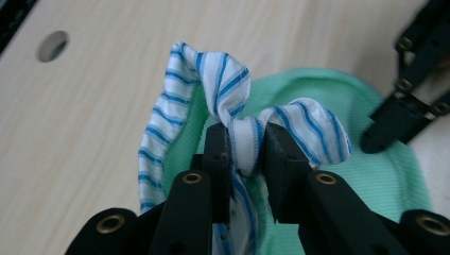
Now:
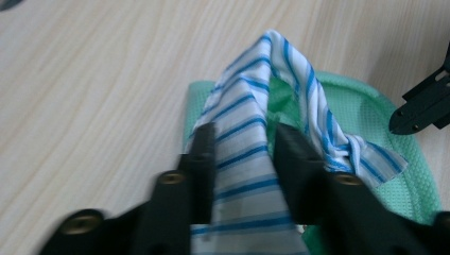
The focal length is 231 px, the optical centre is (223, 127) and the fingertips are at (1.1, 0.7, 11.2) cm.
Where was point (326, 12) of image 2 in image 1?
[309, 10]
